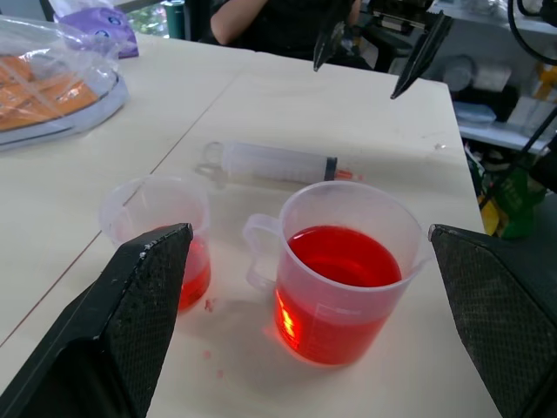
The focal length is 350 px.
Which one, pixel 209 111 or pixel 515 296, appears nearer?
pixel 515 296

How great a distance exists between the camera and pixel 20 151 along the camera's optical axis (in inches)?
15.40

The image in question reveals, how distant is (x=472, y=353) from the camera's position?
3.19 inches

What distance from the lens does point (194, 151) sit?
412mm

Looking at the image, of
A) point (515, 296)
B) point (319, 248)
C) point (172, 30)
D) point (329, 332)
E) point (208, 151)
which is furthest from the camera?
point (172, 30)

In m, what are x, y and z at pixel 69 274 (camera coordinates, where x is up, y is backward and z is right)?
(-0.051, -0.273, -0.170)

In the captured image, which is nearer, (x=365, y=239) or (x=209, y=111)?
(x=365, y=239)

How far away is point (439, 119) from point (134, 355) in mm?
562

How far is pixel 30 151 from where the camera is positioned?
0.39m

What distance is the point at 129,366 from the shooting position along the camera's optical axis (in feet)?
0.21

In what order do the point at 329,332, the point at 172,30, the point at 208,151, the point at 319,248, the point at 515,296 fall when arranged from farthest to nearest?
the point at 172,30
the point at 208,151
the point at 319,248
the point at 329,332
the point at 515,296

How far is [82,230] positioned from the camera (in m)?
0.31

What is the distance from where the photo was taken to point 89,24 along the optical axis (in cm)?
54.1

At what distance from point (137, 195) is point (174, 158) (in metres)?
0.15

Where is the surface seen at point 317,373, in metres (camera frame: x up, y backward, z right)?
(-0.111, -0.235, 0.025)

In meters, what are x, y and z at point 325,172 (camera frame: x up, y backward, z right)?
(0.042, -0.374, 0.050)

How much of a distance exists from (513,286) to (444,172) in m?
0.40

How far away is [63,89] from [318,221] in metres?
0.37

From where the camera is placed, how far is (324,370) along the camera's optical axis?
0.24 metres

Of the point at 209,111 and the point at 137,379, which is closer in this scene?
the point at 137,379

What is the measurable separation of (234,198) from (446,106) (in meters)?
0.41

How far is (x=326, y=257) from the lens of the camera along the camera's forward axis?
0.853 ft

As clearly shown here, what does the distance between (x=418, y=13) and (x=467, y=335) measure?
0.26 meters
